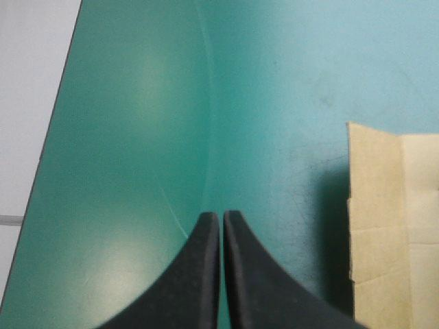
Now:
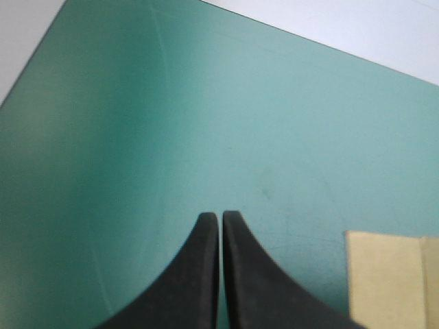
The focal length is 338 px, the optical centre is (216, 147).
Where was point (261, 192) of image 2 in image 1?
[319, 101]
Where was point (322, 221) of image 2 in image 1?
[401, 118]
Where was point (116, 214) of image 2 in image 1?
[173, 150]
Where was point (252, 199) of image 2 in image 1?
[308, 110]
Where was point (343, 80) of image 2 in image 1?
out of view
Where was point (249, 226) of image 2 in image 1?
[308, 139]
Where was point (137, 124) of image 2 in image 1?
[178, 62]
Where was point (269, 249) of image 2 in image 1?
[334, 159]
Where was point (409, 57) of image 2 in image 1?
out of view
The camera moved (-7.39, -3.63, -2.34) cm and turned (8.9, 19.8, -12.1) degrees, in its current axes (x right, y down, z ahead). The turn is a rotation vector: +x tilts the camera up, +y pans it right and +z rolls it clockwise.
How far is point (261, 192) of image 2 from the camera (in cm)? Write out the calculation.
Match in image 1: (319, 101)
Lens distortion: small
With the camera's turn undone = (319, 101) rotated by (-8.9, -19.8, 12.1) degrees = (201, 164)
Parallax in x = 201 − 261 = -60 px
Pixels from centre = 201 − 216 = -15 px
Depth = (focal length × move right − pixels from centre × move ahead) ÷ parallax = (338 × (-7.39) − (-15) × (-2.34)) ÷ (-60) = (-2497.82 − 35.1) ÷ (-60) = -2532.92 ÷ (-60) = 42.2 cm
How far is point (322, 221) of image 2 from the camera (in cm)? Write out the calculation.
Match in image 1: (401, 118)
Lens distortion: small
With the camera's turn undone = (401, 118) rotated by (-8.9, -19.8, 12.1) degrees = (267, 195)
Parallax in x = 267 − 322 = -55 px
Pixels from centre = 267 − 216 = 51 px
Depth = (focal length × move right − pixels from centre × move ahead) ÷ parallax = (338 × (-7.39) − 51 × (-2.34)) ÷ (-55) = (-2497.82 − (-119.34)) ÷ (-55) = -2378.48 ÷ (-55) = 43.2 cm
